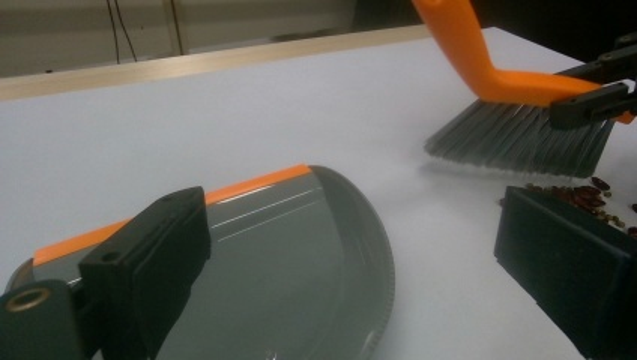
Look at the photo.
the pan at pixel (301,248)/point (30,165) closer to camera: The pan at pixel (301,248)
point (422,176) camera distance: 0.267 m
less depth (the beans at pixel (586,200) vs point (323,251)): Point (323,251)
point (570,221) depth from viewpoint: 0.068 m
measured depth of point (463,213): 0.240 m
